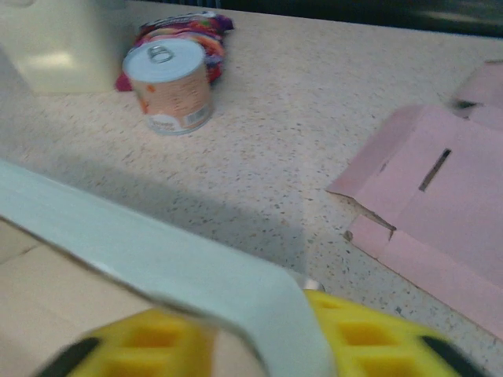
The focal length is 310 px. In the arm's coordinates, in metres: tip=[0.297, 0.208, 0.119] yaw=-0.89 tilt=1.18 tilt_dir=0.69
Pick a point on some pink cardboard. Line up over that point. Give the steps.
Pink cardboard: at (444, 247)
Going straight down, the gripper lands at: (257, 305)
Error right in the picture ~ 0.125 m
Error up in the picture ~ 0.074 m
Picture right, in the arm's axes = (cos(yaw), sin(yaw)) = (cos(-0.89), sin(-0.89)) = (0.629, -0.777)
Picture up, in the arm's axes = (-sin(yaw), cos(yaw)) = (0.777, 0.629)
Move = error right * picture right + error up * picture up = 0.125 * (0.629, -0.777) + 0.074 * (0.777, 0.629) = (0.136, -0.051) m
Goal = tip + move = (0.297, 0.208) + (0.136, -0.051) = (0.433, 0.157) m
Length of the move = sqrt(0.136**2 + (-0.051)**2) = 0.145 m
Lined up already (within 0.02 m)? 0.145 >= 0.02, so no
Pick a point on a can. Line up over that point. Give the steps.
Can: at (165, 70)
Going straight down, the gripper lands at: (257, 305)
Error right in the picture ~ -0.082 m
Error up in the picture ~ 0.230 m
Picture right, in the arm's axes = (cos(yaw), sin(yaw)) = (cos(-0.89), sin(-0.89)) = (0.629, -0.777)
Picture up, in the arm's axes = (-sin(yaw), cos(yaw)) = (0.777, 0.629)
Move = error right * picture right + error up * picture up = -0.082 * (0.629, -0.777) + 0.230 * (0.777, 0.629) = (0.127, 0.208) m
Goal = tip + move = (0.297, 0.208) + (0.127, 0.208) = (0.424, 0.416) m
Length of the move = sqrt(0.127**2 + 0.208**2) = 0.244 m
Lined up already (within 0.02 m)? 0.244 >= 0.02, so no
